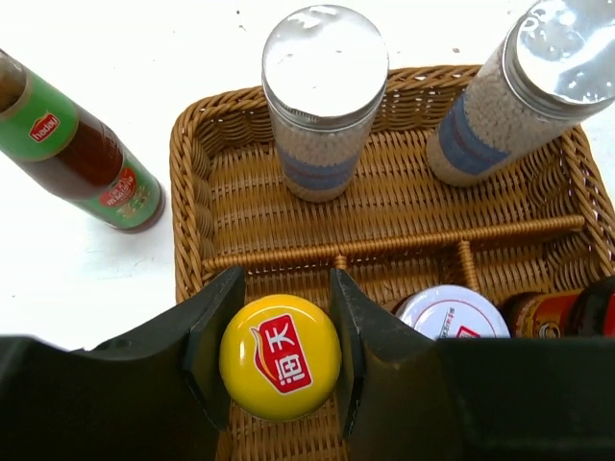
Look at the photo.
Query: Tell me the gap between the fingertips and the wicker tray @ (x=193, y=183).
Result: 0.142 metres
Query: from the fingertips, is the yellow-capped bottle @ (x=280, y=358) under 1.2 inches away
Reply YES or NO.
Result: NO
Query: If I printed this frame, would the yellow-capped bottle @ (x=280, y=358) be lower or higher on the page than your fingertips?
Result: lower
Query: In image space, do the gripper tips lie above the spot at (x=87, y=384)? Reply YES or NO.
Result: YES
